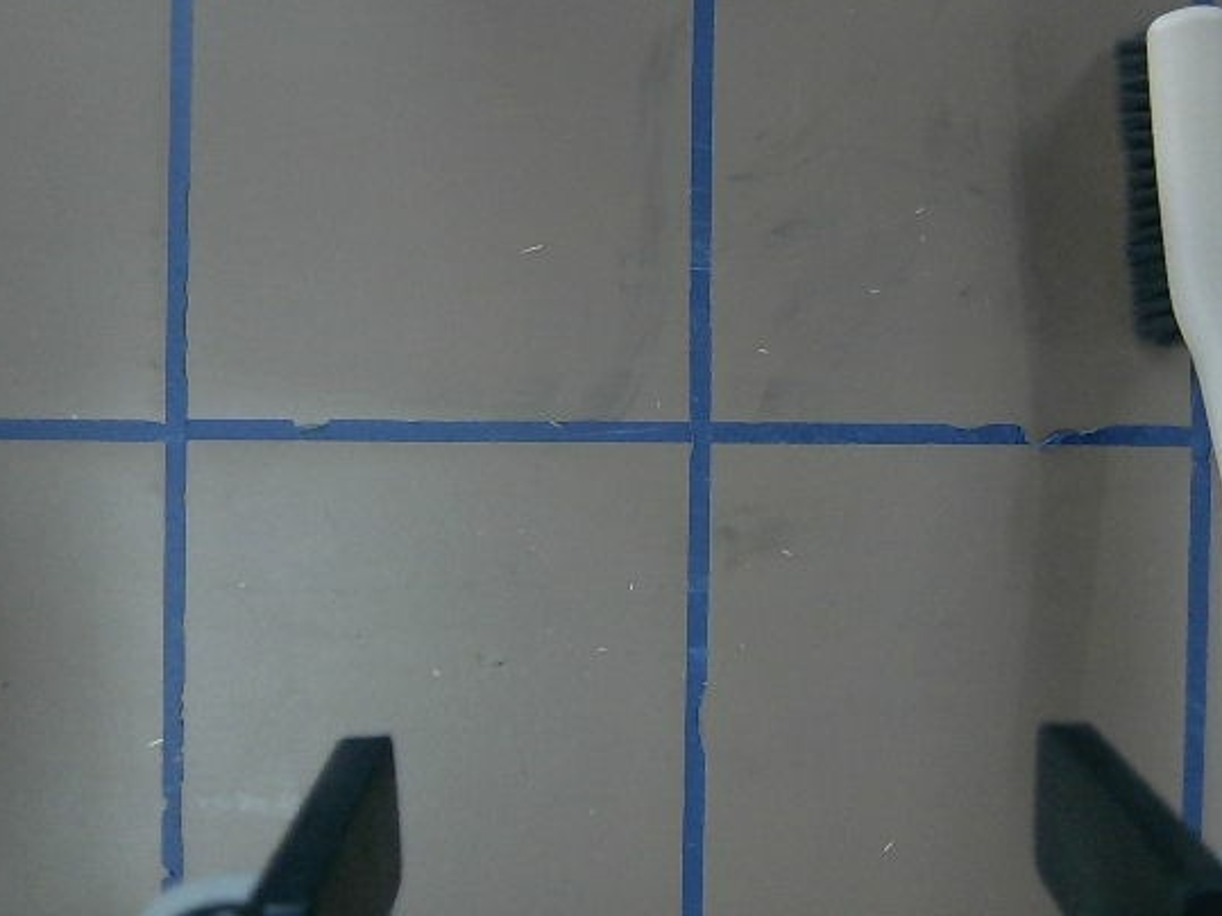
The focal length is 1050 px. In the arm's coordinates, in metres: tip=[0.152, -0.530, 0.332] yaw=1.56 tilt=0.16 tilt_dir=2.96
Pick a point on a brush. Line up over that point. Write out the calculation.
Brush: at (1193, 246)
Where the gripper would land: (645, 537)
Error right in the image ~ 0.232 m
Error up in the image ~ 0.123 m
Image right, in the arm's axes = (cos(yaw), sin(yaw)) = (cos(1.56), sin(1.56)) = (0.011, 1.000)
Image up, in the arm's axes = (-sin(yaw), cos(yaw)) = (-1.000, 0.011)
Move = error right * image right + error up * image up = 0.232 * (0.011, 1.000) + 0.123 * (-1.000, 0.011) = (-0.120, 0.233) m
Goal = tip + move = (0.152, -0.530) + (-0.120, 0.233) = (0.032, -0.297) m
Distance to move = sqrt((-0.120)**2 + 0.233**2) = 0.262 m
Lined up already (within 0.02 m)? 0.262 >= 0.02, so no
